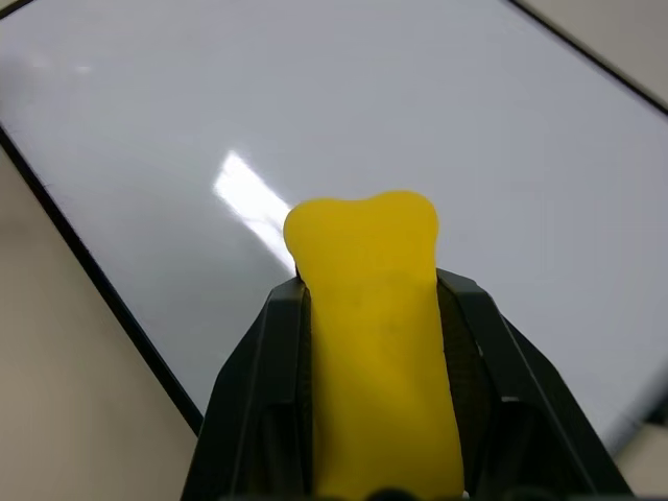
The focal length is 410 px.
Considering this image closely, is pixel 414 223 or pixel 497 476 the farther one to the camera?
pixel 414 223

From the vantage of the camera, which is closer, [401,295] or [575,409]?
[575,409]

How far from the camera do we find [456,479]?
2.80 inches

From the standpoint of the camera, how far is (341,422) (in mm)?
77

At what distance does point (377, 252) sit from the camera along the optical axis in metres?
0.09

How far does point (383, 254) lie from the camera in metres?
0.09

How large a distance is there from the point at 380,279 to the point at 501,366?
1.25 inches

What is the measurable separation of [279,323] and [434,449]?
0.04 meters

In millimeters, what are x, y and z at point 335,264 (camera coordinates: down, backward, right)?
(3, -91, 1)

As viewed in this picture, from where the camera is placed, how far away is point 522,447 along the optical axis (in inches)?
2.48

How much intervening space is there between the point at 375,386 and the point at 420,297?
21mm

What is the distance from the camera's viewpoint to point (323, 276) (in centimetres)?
9.0

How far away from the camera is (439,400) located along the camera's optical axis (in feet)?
0.26

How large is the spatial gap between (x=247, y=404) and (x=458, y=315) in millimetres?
41

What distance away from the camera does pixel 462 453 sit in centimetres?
7.2

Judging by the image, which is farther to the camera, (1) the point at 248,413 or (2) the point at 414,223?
(2) the point at 414,223

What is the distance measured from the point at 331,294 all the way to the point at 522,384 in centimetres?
4.0

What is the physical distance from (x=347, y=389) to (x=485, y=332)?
28 millimetres

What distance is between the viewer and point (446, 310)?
0.08 meters

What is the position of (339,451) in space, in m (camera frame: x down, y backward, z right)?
(0.037, -0.075, 0.002)

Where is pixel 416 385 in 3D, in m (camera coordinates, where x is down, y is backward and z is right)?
(0.026, -0.079, 0.017)
